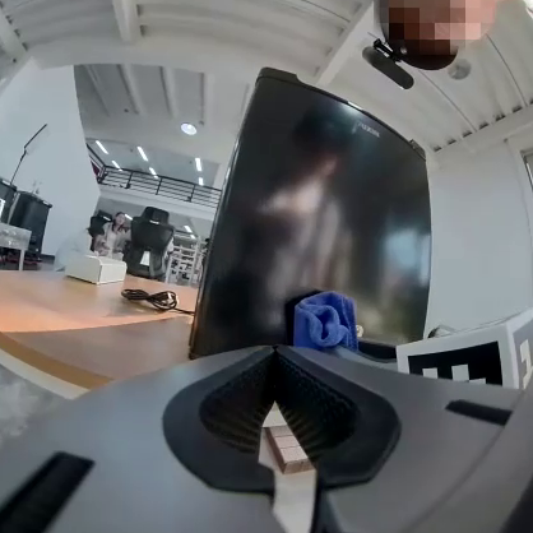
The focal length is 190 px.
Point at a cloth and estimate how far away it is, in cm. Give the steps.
Location: (325, 318)
Edge pixels: (293, 321), (356, 321)
Apparent size = 356 - 293 = 63 px
True size ~ 7.6 cm
Depth = focal length * true size / apparent size = 190 * 7.6 / 63 = 22.9 cm
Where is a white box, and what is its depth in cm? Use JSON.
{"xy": [97, 268], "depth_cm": 51.8}
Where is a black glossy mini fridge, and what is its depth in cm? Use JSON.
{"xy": [314, 223], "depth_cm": 25.5}
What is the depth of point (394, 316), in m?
0.290
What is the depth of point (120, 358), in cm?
18.2
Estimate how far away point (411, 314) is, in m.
0.304
